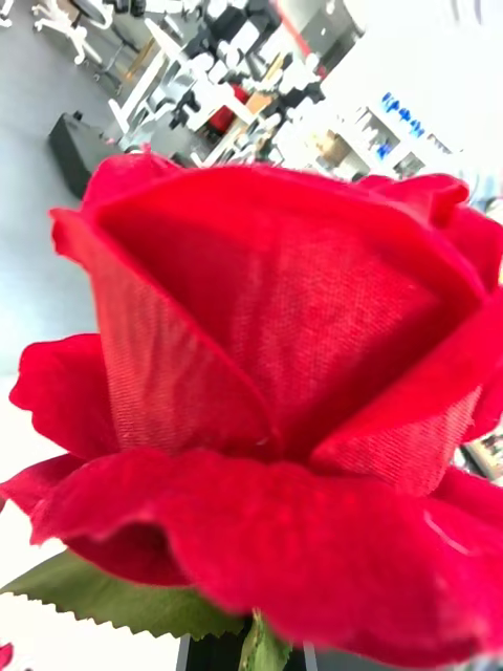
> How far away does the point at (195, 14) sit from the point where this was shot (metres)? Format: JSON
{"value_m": 2.40}
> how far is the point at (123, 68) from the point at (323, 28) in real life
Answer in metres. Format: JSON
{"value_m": 3.01}
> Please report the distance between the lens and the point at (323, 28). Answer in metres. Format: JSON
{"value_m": 5.76}
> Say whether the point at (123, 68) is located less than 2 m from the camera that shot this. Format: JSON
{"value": false}
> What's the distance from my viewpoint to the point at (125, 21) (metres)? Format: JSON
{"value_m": 4.48}
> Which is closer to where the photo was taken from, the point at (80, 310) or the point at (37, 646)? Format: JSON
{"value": "point at (37, 646)"}
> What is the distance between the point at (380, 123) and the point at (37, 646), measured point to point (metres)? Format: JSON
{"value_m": 6.68}
